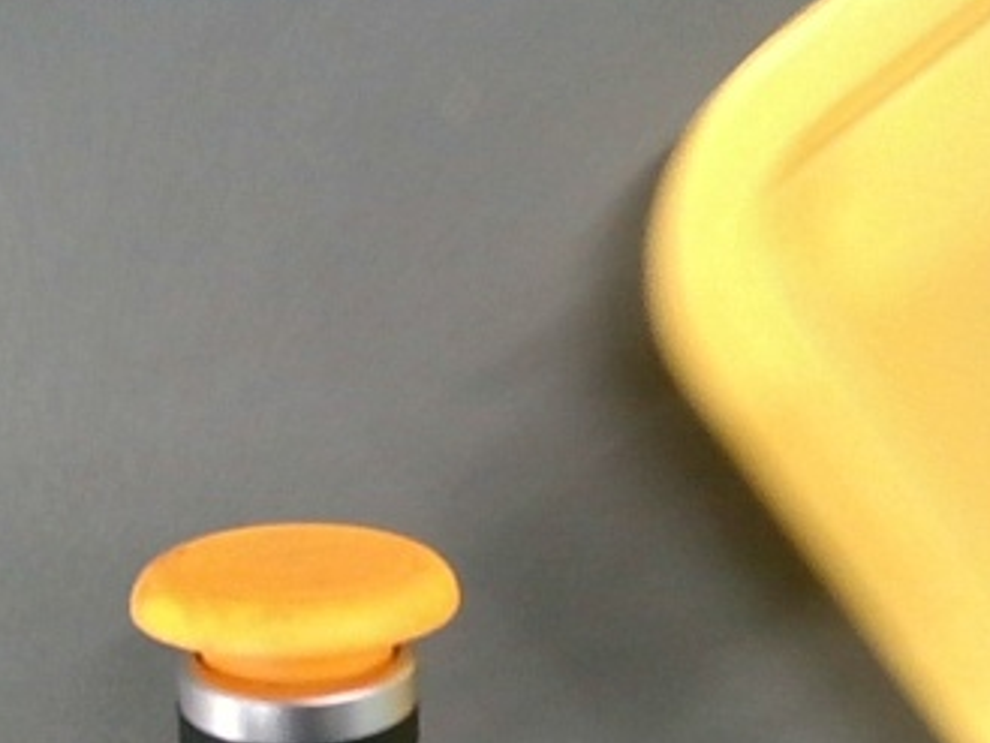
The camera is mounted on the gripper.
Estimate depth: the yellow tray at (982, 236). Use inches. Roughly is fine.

around 8 in

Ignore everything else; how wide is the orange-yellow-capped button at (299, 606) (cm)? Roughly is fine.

around 4 cm

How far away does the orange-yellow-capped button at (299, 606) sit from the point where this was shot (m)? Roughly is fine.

around 0.13 m

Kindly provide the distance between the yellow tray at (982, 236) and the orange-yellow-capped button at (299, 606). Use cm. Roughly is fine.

around 16 cm

